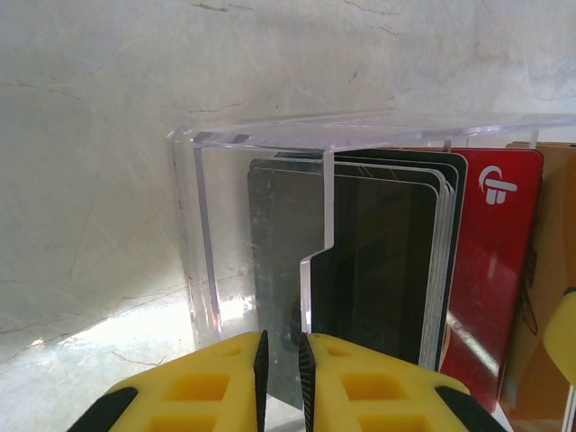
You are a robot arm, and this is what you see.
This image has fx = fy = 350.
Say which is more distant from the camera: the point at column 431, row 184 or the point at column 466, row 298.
the point at column 466, row 298
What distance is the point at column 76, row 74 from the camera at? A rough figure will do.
8 centimetres
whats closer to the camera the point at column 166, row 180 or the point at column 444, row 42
the point at column 166, row 180
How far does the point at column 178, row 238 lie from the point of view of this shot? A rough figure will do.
11 centimetres
